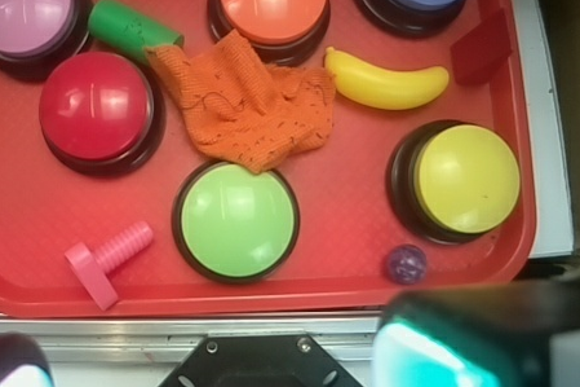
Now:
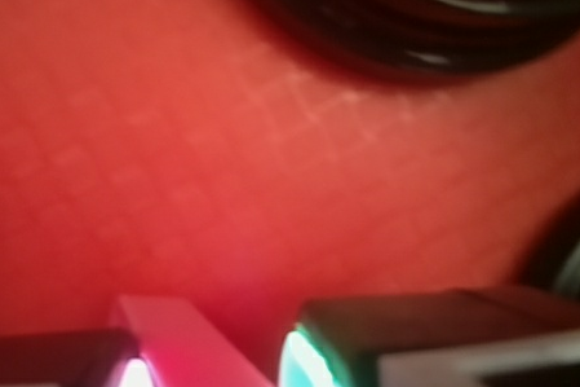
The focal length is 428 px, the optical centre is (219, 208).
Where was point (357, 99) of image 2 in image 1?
[110, 184]
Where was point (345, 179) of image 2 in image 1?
[114, 205]
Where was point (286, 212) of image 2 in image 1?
[102, 219]
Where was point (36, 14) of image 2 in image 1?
[24, 192]
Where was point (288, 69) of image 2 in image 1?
[89, 183]
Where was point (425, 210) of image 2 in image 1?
[139, 205]
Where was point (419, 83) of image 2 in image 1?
[124, 174]
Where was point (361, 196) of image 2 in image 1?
[120, 208]
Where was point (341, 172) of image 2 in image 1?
[112, 204]
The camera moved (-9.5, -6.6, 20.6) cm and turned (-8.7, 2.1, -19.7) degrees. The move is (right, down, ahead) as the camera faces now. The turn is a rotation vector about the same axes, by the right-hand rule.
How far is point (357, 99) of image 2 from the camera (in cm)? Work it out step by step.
In image 1: (110, 184)
Lens distortion: small
Corrected for the turn = (110, 184) rotated by (8.7, -2.1, 19.7) degrees = (117, 79)
Parallax in x = 117 − 357 = -240 px
Pixels from centre = 117 − 219 = -102 px
Depth = (focal length × move right − pixels from centre × move ahead) / parallax = (428 × (-9.5) − (-102) × 20.6) / (-240) = (-4066 − (-2101.2)) / (-240) = -1964.8 / (-240) = 8.2 cm
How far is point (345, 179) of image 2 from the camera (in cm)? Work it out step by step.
In image 1: (114, 205)
Lens distortion: small
Corrected for the turn = (114, 205) rotated by (8.7, -2.1, 19.7) degrees = (114, 101)
Parallax in x = 114 − 345 = -231 px
Pixels from centre = 114 − 219 = -105 px
Depth = (focal length × move right − pixels from centre × move ahead) / parallax = (428 × (-9.5) − (-105) × 20.6) / (-231) = (-4066 − (-2163)) / (-231) = -1903 / (-231) = 8.2 cm
